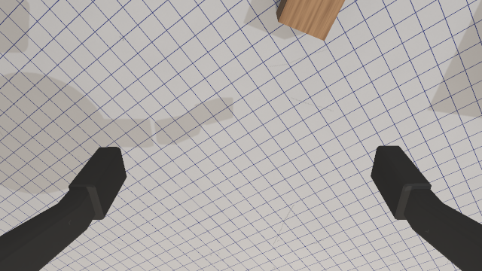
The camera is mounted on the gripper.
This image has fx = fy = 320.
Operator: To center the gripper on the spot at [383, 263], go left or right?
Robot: Right
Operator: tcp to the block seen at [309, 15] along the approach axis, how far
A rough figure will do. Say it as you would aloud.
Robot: Sixty-two millimetres
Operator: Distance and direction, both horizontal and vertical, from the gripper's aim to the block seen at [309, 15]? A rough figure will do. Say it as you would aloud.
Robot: Right twenty-eight millimetres; up thirty-nine millimetres
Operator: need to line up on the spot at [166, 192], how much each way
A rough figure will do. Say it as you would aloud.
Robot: Left fifty-nine millimetres; down eighty-nine millimetres
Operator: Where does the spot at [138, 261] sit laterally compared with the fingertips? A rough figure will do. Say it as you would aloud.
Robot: Left ninety-three millimetres
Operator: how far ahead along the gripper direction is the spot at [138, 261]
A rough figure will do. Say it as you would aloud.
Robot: Ninety-eight millimetres
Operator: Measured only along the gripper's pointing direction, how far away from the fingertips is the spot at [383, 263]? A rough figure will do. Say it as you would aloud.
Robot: Ninety millimetres
